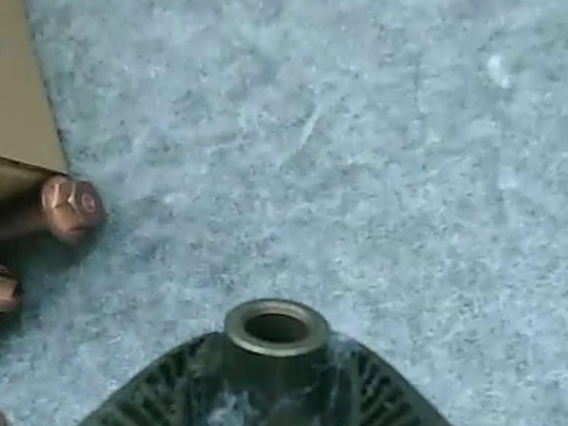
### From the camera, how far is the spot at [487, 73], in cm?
18cm

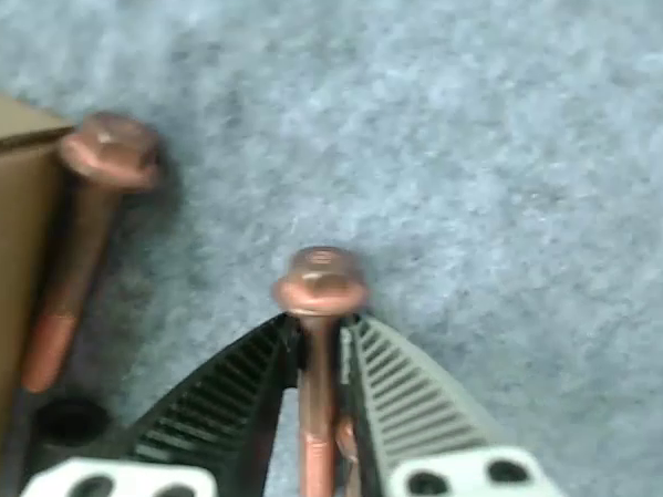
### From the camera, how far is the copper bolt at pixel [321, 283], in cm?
11cm

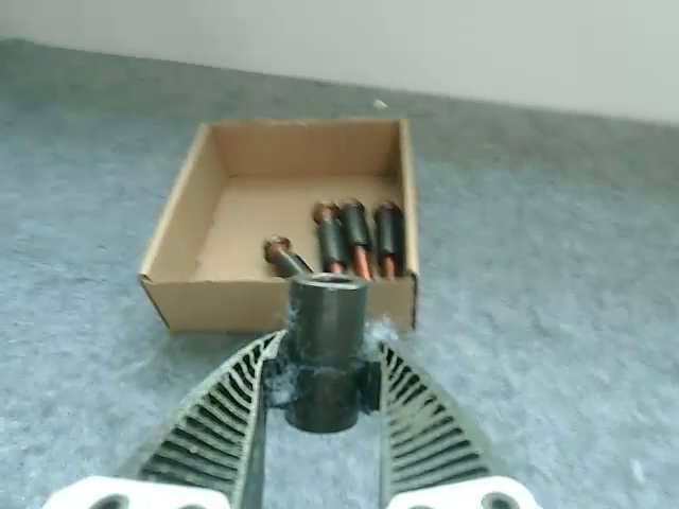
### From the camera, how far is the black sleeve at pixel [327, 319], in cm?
10cm

